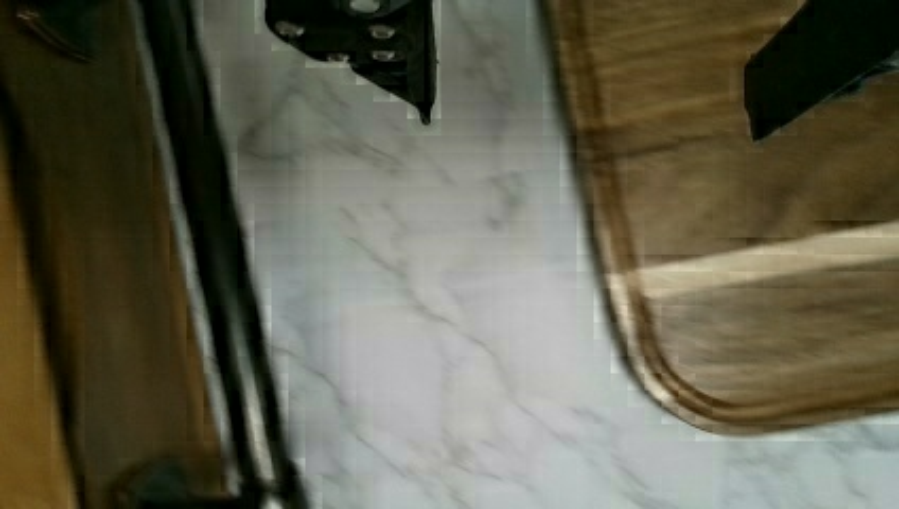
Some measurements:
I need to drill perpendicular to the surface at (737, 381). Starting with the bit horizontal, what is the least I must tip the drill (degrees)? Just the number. 89
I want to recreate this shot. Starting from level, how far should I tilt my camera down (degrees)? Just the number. 87
